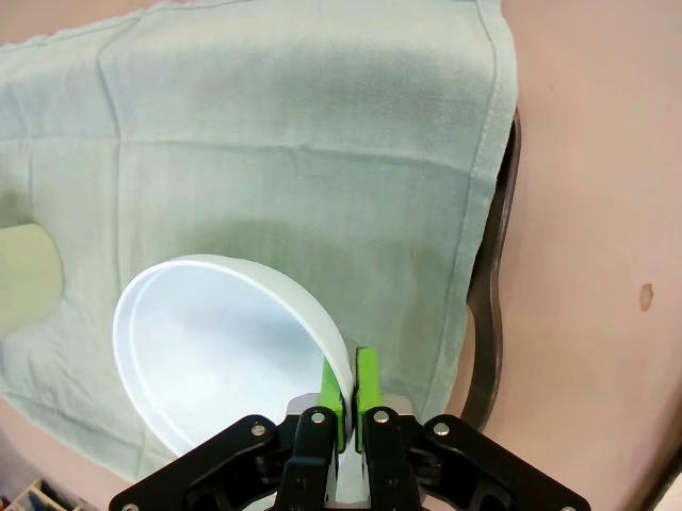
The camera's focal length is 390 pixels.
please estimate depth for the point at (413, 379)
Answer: It's about 0.184 m away.
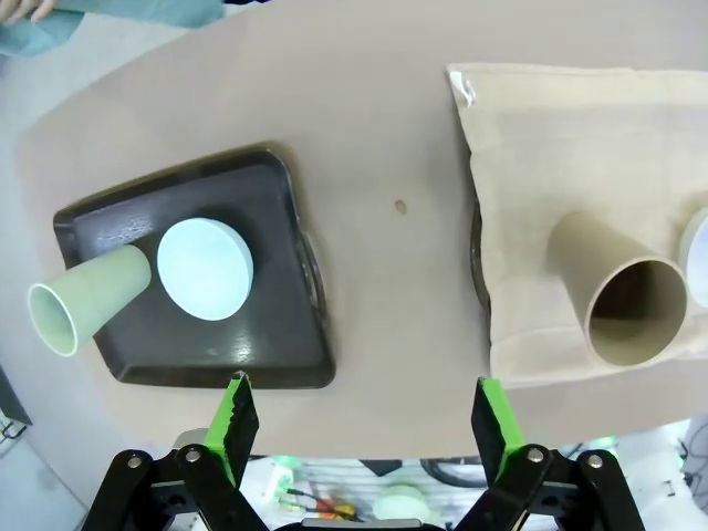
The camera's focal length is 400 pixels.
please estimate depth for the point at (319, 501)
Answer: It's about 0.792 m away.
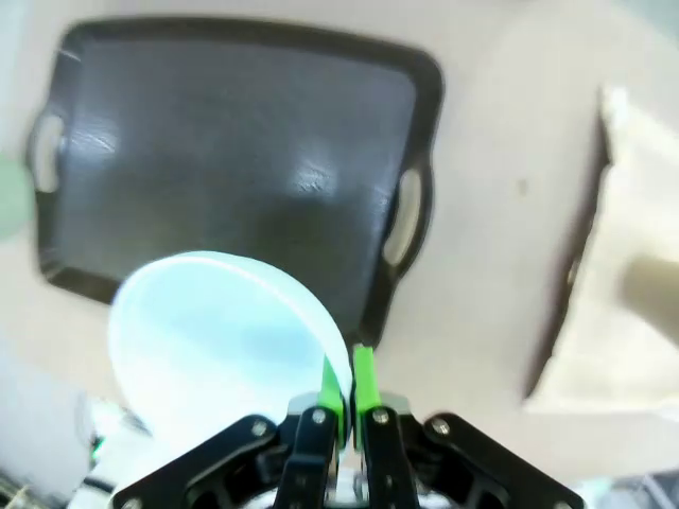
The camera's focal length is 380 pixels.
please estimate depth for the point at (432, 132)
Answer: It's about 0.296 m away.
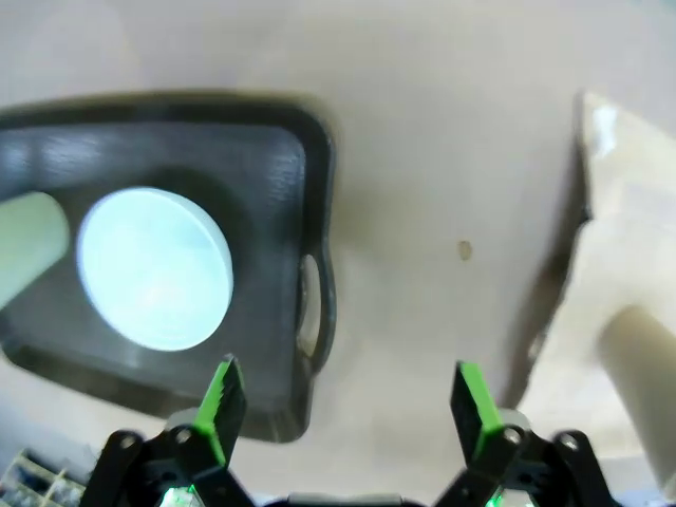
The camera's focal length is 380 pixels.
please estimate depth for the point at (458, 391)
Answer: It's about 0.128 m away.
